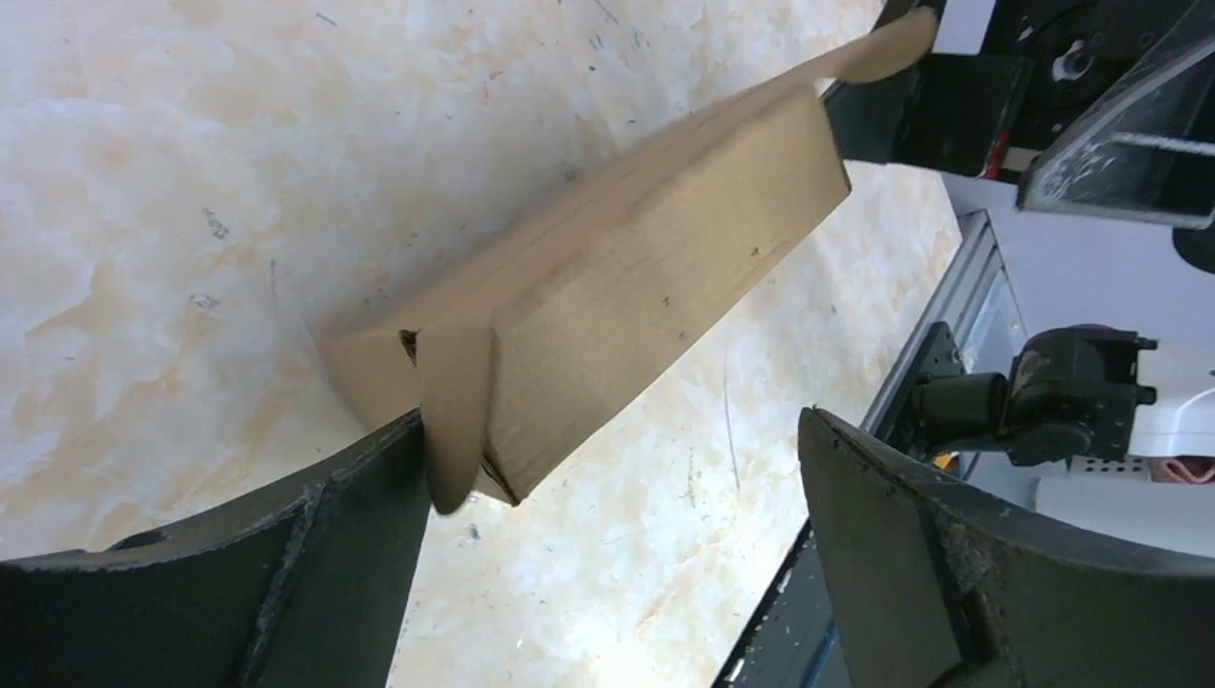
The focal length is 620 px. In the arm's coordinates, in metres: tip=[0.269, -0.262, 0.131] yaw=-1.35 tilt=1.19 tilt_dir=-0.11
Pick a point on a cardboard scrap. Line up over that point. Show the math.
Cardboard scrap: pixel (529, 344)
Spot straight below the gripper: (426, 441)
Gap right in the picture ~ -0.027 m (measured parallel to the ground, though from here the point appears right of the landing spot)
Gap up in the picture ~ 0.015 m
Picture right, in the arm's axes = (cos(yaw), sin(yaw)) = (cos(-1.35), sin(-1.35)) = (0.219, -0.976)
Picture up, in the arm's axes = (-sin(yaw), cos(yaw)) = (0.976, 0.219)
Move = gap right * picture right + gap up * picture up = -0.027 * (0.219, -0.976) + 0.015 * (0.976, 0.219) = (0.009, 0.030) m
Goal = tip + move = (0.269, -0.262) + (0.009, 0.030) = (0.278, -0.232) m
Length of the move = sqrt(0.009**2 + 0.030**2) = 0.031 m
Already lined up (within 0.02 m)? 0.031 >= 0.02, so no
